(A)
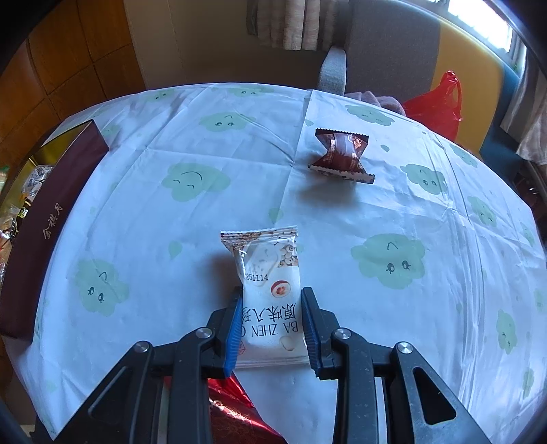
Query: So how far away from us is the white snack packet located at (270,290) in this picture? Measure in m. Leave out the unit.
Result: 0.113
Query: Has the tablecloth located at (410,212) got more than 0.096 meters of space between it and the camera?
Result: Yes
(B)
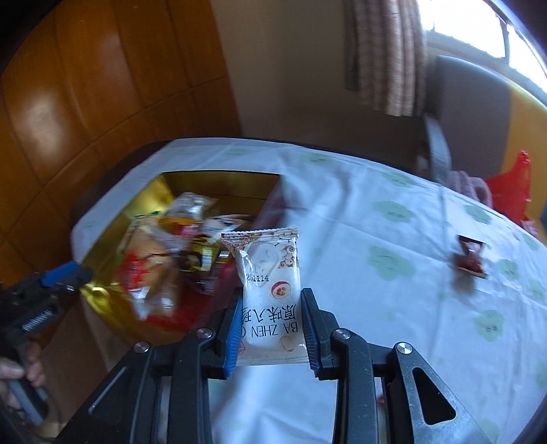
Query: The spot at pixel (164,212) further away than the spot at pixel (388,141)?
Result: No
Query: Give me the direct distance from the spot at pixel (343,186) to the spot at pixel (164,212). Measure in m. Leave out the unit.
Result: 0.294
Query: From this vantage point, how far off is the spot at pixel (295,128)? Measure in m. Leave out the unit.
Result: 1.415
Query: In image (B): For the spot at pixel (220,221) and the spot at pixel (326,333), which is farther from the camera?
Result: spot at pixel (220,221)
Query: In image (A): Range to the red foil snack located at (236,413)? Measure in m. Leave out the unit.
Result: 0.074
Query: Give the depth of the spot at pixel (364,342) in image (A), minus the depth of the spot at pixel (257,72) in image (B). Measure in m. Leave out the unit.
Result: -1.129
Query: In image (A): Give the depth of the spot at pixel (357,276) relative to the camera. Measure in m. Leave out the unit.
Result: 0.133
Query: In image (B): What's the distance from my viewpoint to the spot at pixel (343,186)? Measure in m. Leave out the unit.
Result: 0.333
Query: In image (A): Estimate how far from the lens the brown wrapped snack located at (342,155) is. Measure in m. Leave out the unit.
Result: 0.151
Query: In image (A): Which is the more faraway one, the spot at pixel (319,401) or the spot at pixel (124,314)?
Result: spot at pixel (124,314)
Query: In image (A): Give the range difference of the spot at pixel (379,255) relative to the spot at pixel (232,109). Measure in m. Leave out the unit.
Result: -0.091
